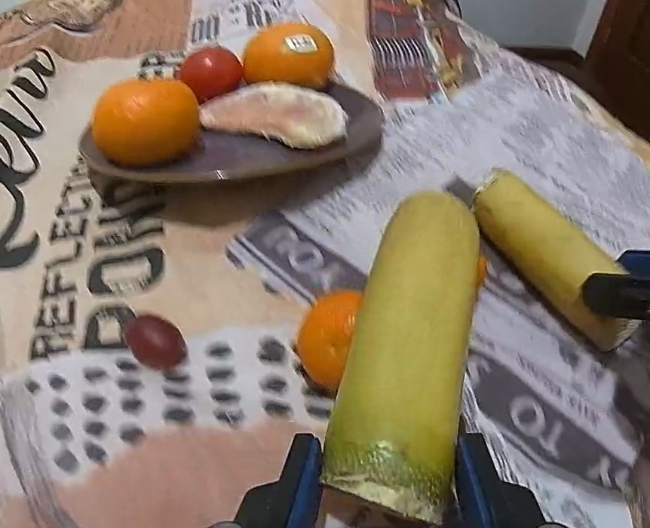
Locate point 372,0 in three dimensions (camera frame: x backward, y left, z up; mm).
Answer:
(-452, -41, 293)

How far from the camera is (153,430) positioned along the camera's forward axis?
15.7cm

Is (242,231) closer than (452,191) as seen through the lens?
Yes

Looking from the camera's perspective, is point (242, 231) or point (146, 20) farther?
point (146, 20)

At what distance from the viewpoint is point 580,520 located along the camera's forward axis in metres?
0.126

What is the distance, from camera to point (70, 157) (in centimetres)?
28.7

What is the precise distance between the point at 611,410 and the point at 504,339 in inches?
2.35

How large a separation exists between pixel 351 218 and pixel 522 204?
0.088m

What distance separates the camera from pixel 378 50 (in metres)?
0.405

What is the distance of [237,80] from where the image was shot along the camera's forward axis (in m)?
0.317

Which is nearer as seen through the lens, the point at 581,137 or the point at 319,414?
the point at 319,414

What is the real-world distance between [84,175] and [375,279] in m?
0.216

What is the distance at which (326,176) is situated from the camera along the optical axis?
0.264m

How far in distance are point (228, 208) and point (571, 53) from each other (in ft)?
7.690

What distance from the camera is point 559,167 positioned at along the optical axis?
0.297 m

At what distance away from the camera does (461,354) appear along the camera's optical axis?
12.8 centimetres

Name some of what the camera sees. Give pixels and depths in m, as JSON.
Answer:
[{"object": "pale yellow-green husked cob", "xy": [406, 340], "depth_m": 0.125}, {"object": "dark red fruit", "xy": [155, 340], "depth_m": 0.176}, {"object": "tomato", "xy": [210, 72], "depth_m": 0.305}, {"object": "dark plate", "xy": [338, 151], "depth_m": 0.245}]

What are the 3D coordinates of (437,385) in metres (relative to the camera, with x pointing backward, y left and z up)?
(-0.116, -0.029, -0.031)
